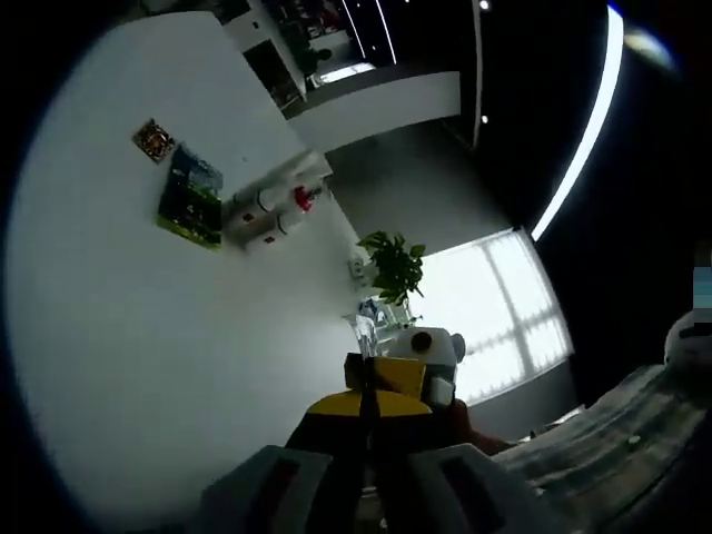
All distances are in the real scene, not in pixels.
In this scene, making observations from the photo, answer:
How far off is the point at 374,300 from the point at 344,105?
2.234 m

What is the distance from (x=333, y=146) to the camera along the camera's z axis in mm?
2513

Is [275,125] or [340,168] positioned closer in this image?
[275,125]

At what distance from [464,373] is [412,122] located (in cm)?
295.0

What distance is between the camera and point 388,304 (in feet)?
4.295

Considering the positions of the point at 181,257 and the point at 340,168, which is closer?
the point at 181,257

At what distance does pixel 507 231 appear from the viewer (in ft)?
8.019

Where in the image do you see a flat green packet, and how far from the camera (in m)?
(189, 199), 0.236 m

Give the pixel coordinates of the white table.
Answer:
(135, 356)

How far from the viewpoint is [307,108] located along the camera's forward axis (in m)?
1.990

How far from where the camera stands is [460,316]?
7.681ft

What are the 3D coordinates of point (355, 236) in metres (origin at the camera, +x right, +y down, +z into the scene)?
(-0.078, -0.317, 1.629)

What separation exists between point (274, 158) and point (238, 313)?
51.1cm

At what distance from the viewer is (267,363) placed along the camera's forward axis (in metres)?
0.316

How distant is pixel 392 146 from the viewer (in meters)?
3.109

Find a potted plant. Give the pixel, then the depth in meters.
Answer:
(392, 267), 1.101 meters

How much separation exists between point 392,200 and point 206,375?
2934 millimetres

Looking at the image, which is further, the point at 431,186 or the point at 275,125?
the point at 431,186

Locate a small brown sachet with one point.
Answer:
(152, 139)

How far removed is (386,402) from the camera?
3.60 inches

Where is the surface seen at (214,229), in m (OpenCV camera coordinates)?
(-0.216, -0.074, 0.277)
